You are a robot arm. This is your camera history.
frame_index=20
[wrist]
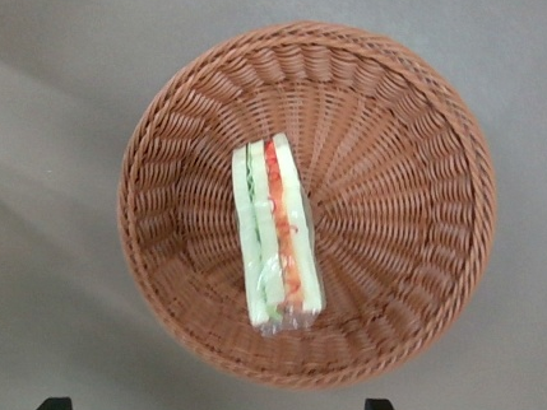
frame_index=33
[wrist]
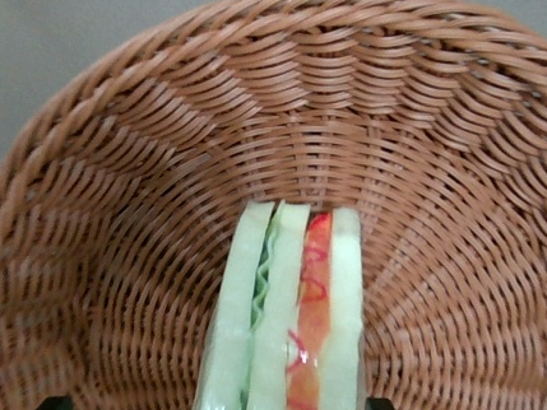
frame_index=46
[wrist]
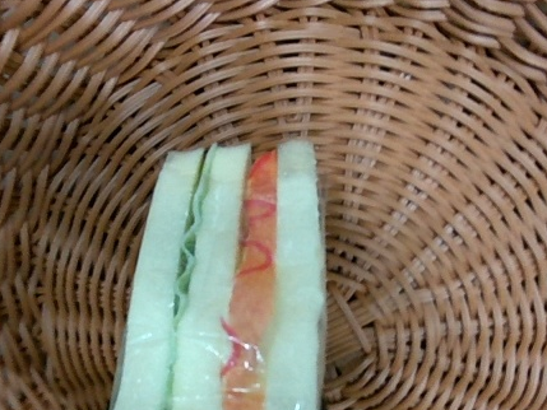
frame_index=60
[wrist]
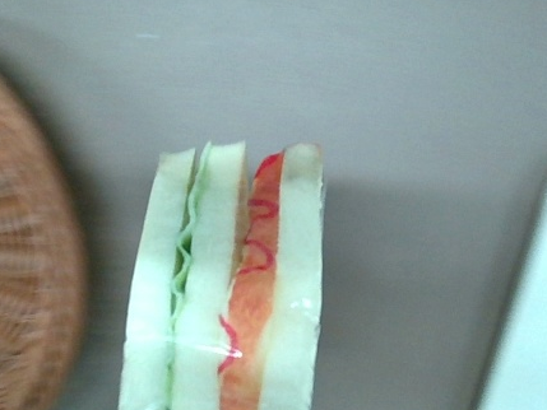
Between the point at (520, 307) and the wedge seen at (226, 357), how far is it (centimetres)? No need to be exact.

The point at (520, 307) lies at a distance from the wedge seen at (226, 357) of about 25cm.

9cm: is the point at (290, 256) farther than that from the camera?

yep

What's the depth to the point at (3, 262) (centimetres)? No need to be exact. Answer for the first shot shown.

The camera's distance to the point at (3, 262) comes out to 47cm.

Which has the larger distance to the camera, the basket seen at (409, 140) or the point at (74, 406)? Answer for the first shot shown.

Comparing the point at (74, 406) and the basket seen at (409, 140), the more distant object is the point at (74, 406).

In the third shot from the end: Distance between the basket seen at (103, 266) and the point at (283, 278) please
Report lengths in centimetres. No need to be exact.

The segment joining the basket seen at (103, 266) and the point at (283, 278) has a length of 10cm.

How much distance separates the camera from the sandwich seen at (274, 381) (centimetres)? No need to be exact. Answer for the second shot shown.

Along the camera's viewing axis, the sandwich seen at (274, 381) is 16cm out.

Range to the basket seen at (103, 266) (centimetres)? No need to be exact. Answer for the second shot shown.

The basket seen at (103, 266) sits 23cm from the camera.

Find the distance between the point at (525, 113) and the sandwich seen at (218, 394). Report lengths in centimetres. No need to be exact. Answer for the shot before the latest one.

Between the point at (525, 113) and the sandwich seen at (218, 394), the distance is 13cm.

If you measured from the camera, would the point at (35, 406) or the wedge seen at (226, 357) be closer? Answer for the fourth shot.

Between the point at (35, 406) and the wedge seen at (226, 357), the one that comes first in depth is the wedge seen at (226, 357).

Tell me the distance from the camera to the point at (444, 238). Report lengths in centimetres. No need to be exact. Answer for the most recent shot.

The z-distance from the camera to the point at (444, 238) is 30cm.

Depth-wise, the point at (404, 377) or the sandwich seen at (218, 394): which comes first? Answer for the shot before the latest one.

Between the point at (404, 377) and the sandwich seen at (218, 394), the one that comes first in depth is the sandwich seen at (218, 394).

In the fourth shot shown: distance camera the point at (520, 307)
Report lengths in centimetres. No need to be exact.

The camera's distance to the point at (520, 307) comes out to 31cm.

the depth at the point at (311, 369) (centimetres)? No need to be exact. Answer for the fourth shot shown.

The point at (311, 369) has a depth from the camera of 13cm.

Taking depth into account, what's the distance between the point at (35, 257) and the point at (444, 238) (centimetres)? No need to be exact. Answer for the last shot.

Going straight from the point at (35, 257) to the point at (444, 238) covers 25cm.

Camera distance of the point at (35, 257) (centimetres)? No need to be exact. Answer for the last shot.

Relative to the camera, the point at (35, 257) sits at a depth of 29cm.

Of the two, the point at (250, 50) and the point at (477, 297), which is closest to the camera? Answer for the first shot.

Of the point at (250, 50) and the point at (477, 297), nearest the camera position is the point at (250, 50).

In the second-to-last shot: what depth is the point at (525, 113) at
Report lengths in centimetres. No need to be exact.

The range from the camera to the point at (525, 113) is 17cm.

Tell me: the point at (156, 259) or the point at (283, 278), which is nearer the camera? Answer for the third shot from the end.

Between the point at (156, 259) and the point at (283, 278), the one more in the foreground is the point at (283, 278).

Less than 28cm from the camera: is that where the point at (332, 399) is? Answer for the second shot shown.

yep

